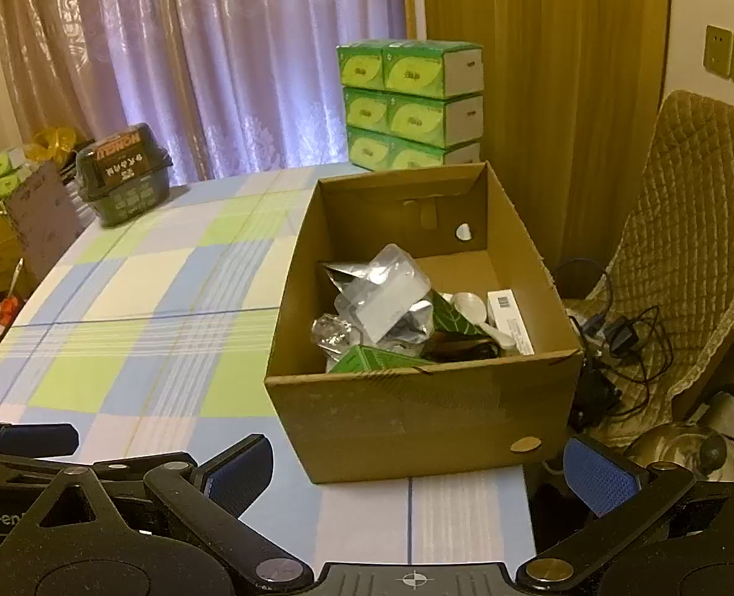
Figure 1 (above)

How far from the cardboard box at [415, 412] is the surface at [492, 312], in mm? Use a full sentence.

Taking depth into account, the surface at [492, 312] and the cardboard box at [415, 412] are 187mm apart.

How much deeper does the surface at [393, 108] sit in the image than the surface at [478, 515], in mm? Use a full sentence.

The difference in camera distance, the surface at [393, 108] minus the surface at [478, 515], is 411mm.

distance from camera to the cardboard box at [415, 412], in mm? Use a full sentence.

The cardboard box at [415, 412] is at a depth of 308mm.

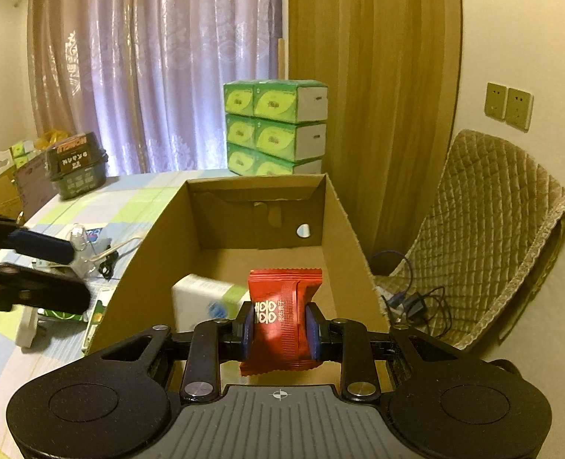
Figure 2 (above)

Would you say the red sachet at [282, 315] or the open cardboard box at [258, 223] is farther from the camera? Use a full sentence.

Between the red sachet at [282, 315] and the open cardboard box at [258, 223], the more distant from the lens is the open cardboard box.

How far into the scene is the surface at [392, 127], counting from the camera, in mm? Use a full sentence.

From the look of it, the surface at [392, 127] is 711mm from the camera.

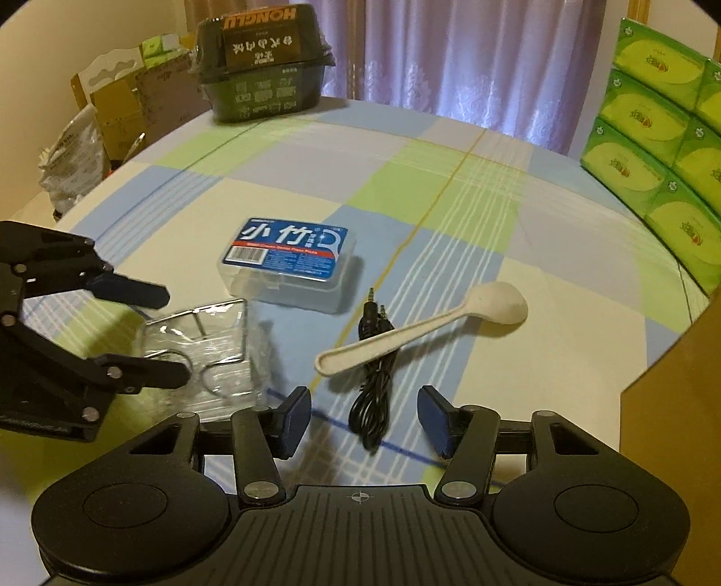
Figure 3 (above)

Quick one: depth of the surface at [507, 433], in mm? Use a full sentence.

The depth of the surface at [507, 433] is 81mm.

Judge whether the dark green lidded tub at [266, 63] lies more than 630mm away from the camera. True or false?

false

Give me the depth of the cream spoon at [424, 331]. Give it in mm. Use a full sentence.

Looking through the camera, the cream spoon at [424, 331] is about 188mm away.

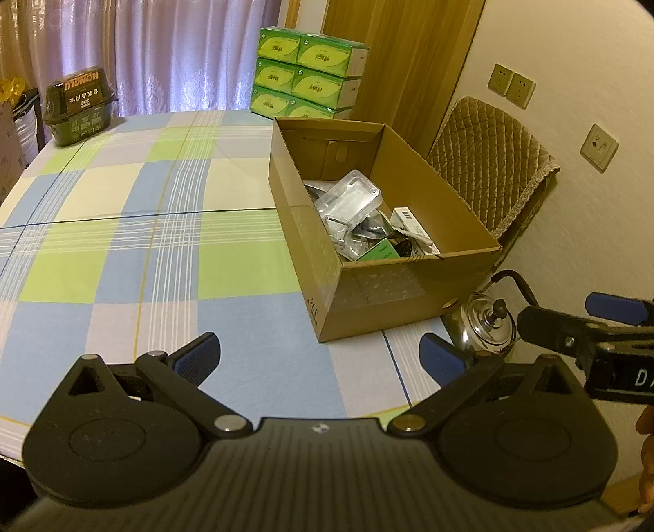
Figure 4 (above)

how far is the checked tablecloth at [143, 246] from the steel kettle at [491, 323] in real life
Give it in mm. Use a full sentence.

The Euclidean distance from the steel kettle at [491, 323] to the checked tablecloth at [143, 246] measures 696mm.

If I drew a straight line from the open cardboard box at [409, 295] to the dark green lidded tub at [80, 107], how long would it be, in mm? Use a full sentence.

A string stretched from the open cardboard box at [409, 295] to the dark green lidded tub at [80, 107] would measure 803mm.

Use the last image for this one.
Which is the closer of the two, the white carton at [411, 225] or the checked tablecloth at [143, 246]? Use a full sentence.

For the white carton at [411, 225] versus the checked tablecloth at [143, 246], closer to the camera is the checked tablecloth.

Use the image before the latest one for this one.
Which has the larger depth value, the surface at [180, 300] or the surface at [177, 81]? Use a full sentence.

Comparing how far the surface at [180, 300] and the surface at [177, 81] are from the camera, the farther is the surface at [177, 81].

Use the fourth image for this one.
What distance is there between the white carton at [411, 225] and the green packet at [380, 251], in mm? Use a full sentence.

Between the white carton at [411, 225] and the green packet at [380, 251], the distance is 194mm.

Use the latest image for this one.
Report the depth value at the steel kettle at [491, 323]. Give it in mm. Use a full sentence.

From the lens, the steel kettle at [491, 323] is about 602mm away.

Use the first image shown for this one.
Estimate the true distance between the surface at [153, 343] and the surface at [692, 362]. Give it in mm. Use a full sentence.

Taking depth into account, the surface at [153, 343] and the surface at [692, 362] are 819mm apart.

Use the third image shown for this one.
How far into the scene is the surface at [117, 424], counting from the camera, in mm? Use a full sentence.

The depth of the surface at [117, 424] is 163mm.

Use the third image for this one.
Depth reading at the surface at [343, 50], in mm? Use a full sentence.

Along the camera's viewing axis, the surface at [343, 50] is 1025mm out.

